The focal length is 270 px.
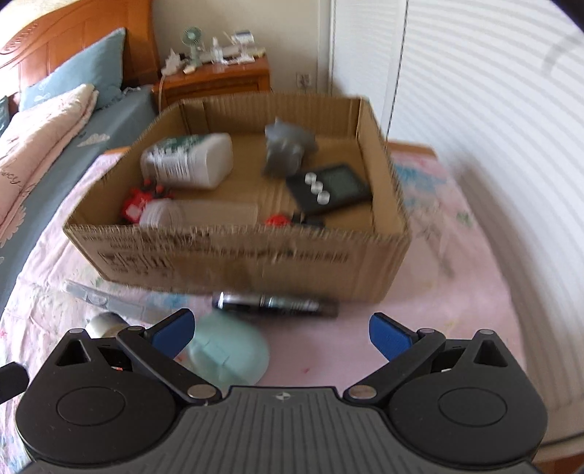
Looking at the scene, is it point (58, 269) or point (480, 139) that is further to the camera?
point (480, 139)

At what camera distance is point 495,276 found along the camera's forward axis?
20.1cm

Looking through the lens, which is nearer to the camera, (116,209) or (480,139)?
(116,209)

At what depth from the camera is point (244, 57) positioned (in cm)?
95.1

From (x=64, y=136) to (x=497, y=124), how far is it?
114.5 centimetres

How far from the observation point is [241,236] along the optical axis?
14.8cm

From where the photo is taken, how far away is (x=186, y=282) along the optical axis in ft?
0.642

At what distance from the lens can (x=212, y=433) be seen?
0.044 meters

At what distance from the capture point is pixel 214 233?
0.148m

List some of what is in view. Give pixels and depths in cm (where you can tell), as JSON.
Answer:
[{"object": "dark cylinder", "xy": [273, 303], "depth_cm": 17.2}, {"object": "black timer", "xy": [328, 188], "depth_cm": 24.1}, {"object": "clear container", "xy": [204, 215]}, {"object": "cardboard box", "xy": [241, 255], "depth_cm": 16.1}]

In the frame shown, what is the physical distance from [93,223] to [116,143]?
2.186ft

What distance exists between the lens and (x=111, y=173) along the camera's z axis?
215mm

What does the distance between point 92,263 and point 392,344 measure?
0.231 metres

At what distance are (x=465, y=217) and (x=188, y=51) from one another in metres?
1.345

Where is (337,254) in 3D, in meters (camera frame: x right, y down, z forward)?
(0.031, 0.003, 0.152)

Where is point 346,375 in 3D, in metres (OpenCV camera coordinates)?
(0.044, 0.085, 0.167)

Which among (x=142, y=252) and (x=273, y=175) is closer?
(x=142, y=252)

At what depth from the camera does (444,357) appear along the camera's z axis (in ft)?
0.251
